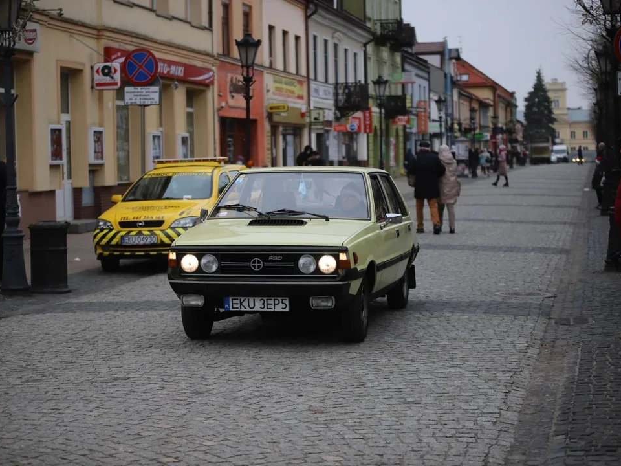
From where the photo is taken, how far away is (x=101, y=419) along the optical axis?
669cm

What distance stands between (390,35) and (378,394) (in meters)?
56.6

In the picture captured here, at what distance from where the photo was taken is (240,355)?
29.2 ft

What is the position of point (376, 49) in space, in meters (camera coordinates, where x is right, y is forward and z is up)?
(3.75, 61.79, 10.46)

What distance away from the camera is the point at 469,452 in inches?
231

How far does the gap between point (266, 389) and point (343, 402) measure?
0.67 meters

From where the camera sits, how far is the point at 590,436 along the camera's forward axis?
236 inches

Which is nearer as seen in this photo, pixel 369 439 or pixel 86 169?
pixel 369 439

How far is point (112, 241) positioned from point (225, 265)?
7277mm

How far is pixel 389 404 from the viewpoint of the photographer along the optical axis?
7021 millimetres

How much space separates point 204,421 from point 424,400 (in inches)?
59.4

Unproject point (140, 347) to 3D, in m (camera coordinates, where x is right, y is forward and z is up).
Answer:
(-1.48, 9.37, -1.00)

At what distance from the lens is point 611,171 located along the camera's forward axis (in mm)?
18115

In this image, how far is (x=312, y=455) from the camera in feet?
19.0

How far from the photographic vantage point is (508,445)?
239 inches

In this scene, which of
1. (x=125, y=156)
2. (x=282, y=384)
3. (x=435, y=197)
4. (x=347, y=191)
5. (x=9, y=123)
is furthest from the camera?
(x=125, y=156)

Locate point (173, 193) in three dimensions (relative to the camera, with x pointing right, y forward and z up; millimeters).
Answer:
(-2155, 17026, 627)

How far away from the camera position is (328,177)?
10369mm

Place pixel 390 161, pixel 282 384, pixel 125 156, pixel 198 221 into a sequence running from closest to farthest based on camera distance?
1. pixel 282 384
2. pixel 198 221
3. pixel 125 156
4. pixel 390 161

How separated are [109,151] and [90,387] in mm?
19288

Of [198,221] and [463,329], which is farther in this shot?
[198,221]

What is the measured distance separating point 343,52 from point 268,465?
48860 millimetres
